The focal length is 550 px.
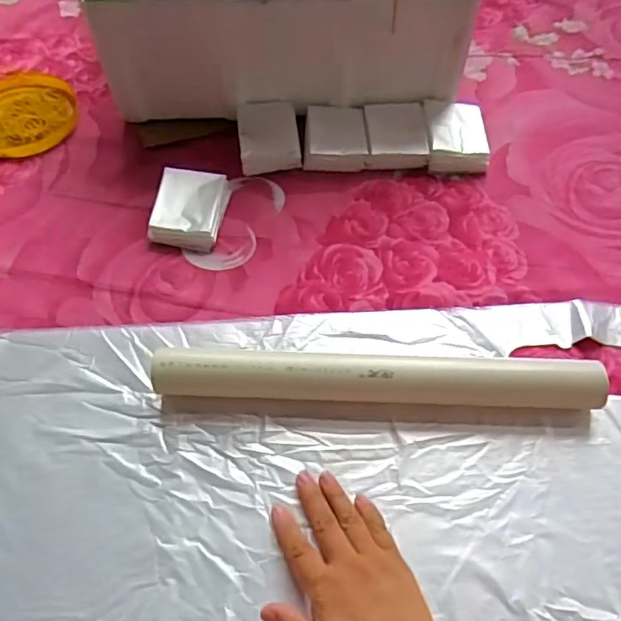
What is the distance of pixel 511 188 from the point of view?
586mm

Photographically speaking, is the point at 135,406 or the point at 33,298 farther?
the point at 33,298

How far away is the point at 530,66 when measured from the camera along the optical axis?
68.9 centimetres

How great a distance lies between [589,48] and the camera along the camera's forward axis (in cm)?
70.3

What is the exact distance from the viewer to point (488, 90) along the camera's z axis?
0.667m

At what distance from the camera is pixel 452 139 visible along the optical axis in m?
0.590

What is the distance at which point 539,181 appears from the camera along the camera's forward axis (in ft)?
1.930

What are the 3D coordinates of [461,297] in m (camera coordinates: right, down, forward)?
(0.141, -0.012, 0.514)

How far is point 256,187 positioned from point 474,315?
0.264 metres

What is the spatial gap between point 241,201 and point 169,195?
73 mm

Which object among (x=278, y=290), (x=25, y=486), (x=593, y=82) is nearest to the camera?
(x=25, y=486)

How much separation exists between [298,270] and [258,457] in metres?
0.185

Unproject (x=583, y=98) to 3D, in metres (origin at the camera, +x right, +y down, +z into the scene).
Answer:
(0.322, -0.250, 0.654)

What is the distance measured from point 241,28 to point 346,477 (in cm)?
44.3

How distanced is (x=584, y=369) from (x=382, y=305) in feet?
0.570

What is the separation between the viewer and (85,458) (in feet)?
1.447

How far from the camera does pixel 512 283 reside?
0.520 meters

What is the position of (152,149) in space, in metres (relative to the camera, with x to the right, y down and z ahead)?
(-0.178, -0.181, 0.621)

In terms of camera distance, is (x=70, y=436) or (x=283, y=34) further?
(x=283, y=34)

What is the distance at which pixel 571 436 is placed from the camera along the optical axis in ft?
1.445

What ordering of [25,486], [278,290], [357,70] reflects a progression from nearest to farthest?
[25,486] → [278,290] → [357,70]

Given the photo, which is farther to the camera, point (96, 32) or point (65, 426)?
point (96, 32)

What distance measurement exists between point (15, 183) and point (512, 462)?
571 millimetres
